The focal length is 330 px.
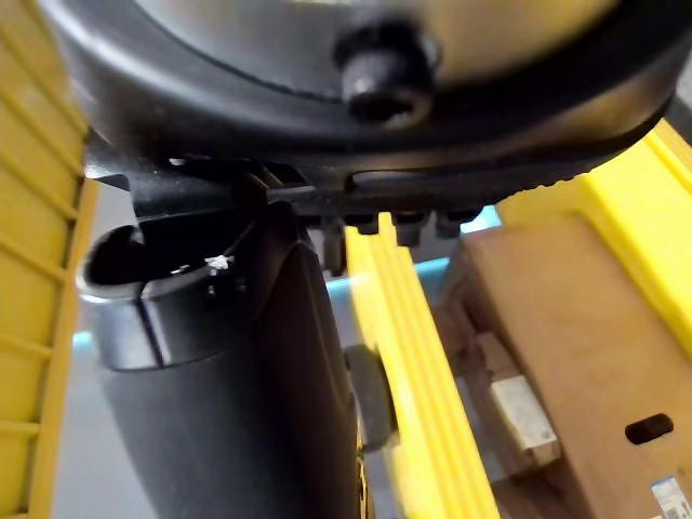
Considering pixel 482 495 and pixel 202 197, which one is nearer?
pixel 202 197

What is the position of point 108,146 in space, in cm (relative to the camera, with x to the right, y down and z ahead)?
(-5.1, -2.5, 6.7)

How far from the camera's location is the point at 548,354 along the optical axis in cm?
52.0

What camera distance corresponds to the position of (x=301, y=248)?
6.7 cm

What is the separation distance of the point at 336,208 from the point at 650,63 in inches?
2.41

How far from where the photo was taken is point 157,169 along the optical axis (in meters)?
0.065

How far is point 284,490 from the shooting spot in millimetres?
62

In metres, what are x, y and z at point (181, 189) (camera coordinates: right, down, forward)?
(-0.035, -0.015, 0.066)

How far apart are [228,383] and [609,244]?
2.449 ft

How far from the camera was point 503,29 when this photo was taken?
0.044 meters

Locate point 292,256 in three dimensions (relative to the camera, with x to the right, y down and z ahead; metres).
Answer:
(-0.012, -0.002, 0.063)

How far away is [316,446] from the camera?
6.6cm

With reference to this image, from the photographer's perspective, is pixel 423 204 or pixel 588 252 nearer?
pixel 423 204

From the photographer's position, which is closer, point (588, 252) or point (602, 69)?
point (602, 69)

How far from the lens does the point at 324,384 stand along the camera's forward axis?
0.228 feet

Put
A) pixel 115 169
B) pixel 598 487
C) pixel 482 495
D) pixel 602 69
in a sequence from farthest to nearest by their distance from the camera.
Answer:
pixel 598 487 > pixel 482 495 > pixel 115 169 > pixel 602 69

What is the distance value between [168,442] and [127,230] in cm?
4.2

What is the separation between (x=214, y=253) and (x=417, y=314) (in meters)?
0.275

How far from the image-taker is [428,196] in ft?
0.221

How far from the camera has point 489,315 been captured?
55.8 centimetres

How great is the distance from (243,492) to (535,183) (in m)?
0.081

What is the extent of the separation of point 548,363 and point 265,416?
1.885ft

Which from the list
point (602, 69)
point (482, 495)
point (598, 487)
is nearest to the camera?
point (602, 69)
